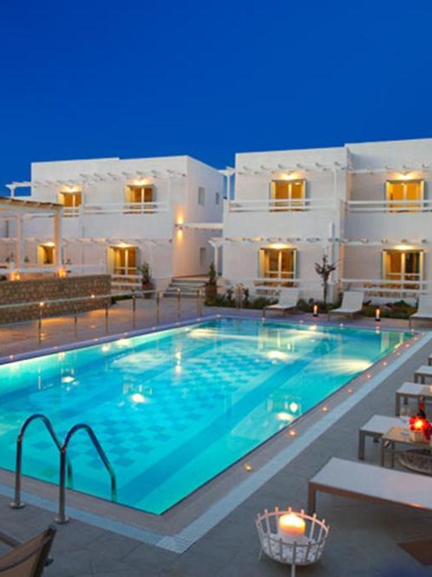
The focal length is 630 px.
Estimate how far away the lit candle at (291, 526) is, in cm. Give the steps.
Opposite edges: (291, 511), (291, 541)
Actual size ~ 19.8 cm
Size in the image = 541 - 511 = 30 px
Distance from the camera = focal length * actual size / size in the image = 630 * 19.8 / 30 = 415.8 cm
